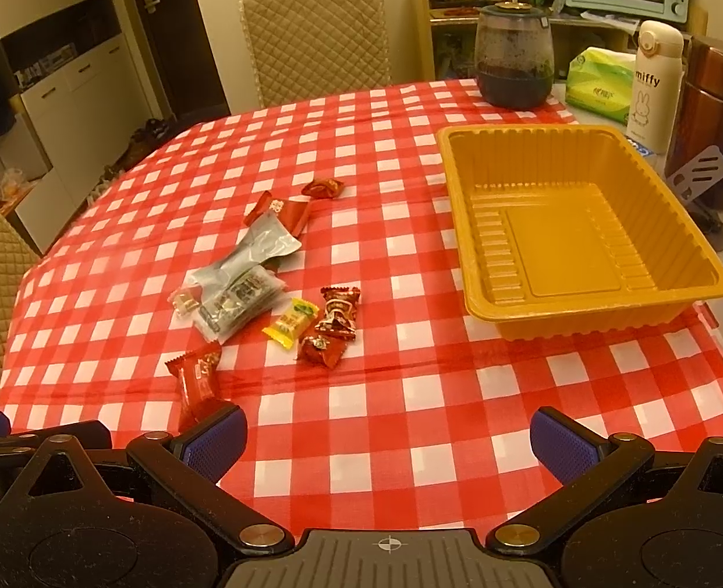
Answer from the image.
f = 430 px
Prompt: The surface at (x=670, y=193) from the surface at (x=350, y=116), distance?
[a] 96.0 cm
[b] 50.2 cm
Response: [b]

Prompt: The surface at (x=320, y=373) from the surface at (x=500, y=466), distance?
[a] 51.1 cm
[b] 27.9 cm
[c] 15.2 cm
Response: [c]

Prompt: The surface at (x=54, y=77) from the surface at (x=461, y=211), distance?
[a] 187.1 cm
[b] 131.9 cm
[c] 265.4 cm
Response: [c]

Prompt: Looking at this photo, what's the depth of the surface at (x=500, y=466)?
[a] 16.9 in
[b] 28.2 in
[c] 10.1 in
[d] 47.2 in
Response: [c]

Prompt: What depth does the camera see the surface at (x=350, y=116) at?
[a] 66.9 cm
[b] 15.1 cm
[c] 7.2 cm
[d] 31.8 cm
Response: [a]

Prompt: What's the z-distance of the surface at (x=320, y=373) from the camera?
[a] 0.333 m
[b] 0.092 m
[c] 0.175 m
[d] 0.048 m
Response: [a]

